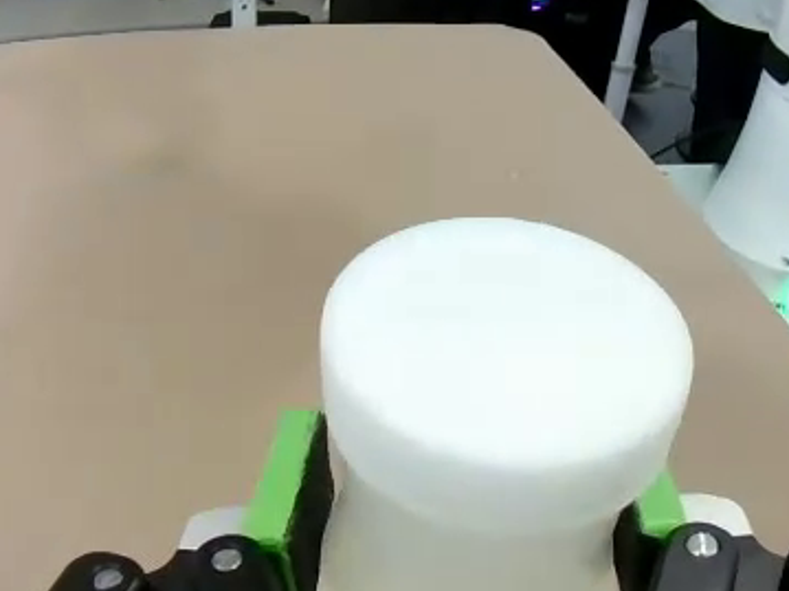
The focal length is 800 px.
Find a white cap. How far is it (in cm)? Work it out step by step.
Position in the image: (506, 361)
Endpoints: (324, 377), (691, 377)
Apparent size = 691 - 324 = 367 px
Real size ≈ 5.2 cm
Depth = focal length × real size / apparent size = 800 × 5.2 / 367 = 11.3 cm
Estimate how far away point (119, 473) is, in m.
0.273
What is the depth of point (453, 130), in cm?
53.1
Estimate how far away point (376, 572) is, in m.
0.114
